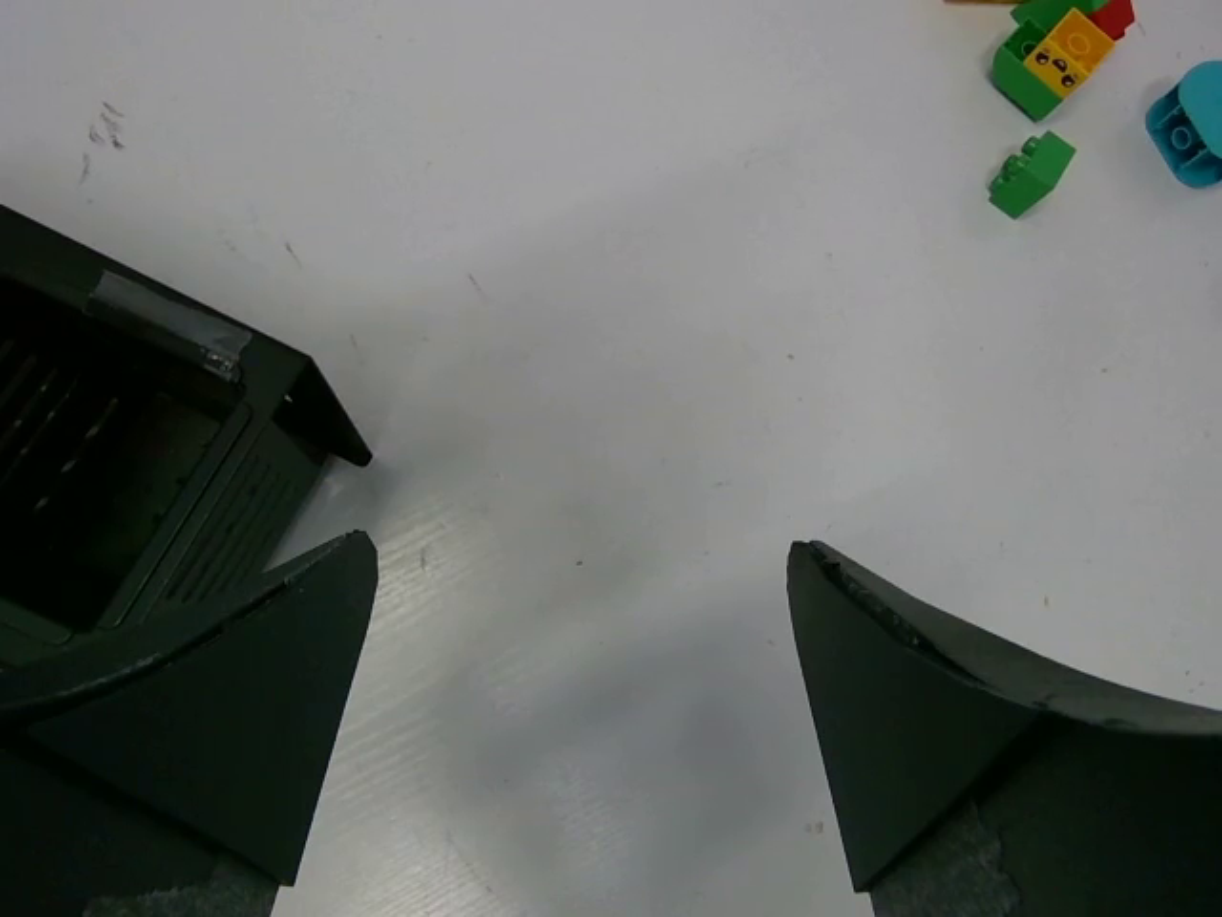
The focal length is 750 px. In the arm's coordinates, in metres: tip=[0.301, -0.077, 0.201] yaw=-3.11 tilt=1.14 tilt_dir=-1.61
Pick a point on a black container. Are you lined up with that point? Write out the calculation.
Black container: pixel (134, 480)
Spot straight below the gripper: (535, 608)
Gap right in the image ≈ -0.163 m
Gap up in the image ≈ 0.045 m
Image right, in the arm's axes = (cos(yaw), sin(yaw)) = (cos(-3.11), sin(-3.11)) = (-1.000, -0.032)
Image up, in the arm's axes = (-sin(yaw), cos(yaw)) = (0.032, -1.000)
Move = gap right × image right + gap up × image up = -0.163 × (-1.000, -0.032) + 0.045 × (0.032, -1.000) = (0.164, -0.040) m
Target = tip + move = (0.301, -0.077) + (0.164, -0.040) = (0.465, -0.117) m
Distance to move = √(0.164² + (-0.040)²) = 0.169 m
Lined up (within 0.02 m)? 0.169 ≥ 0.02, so no
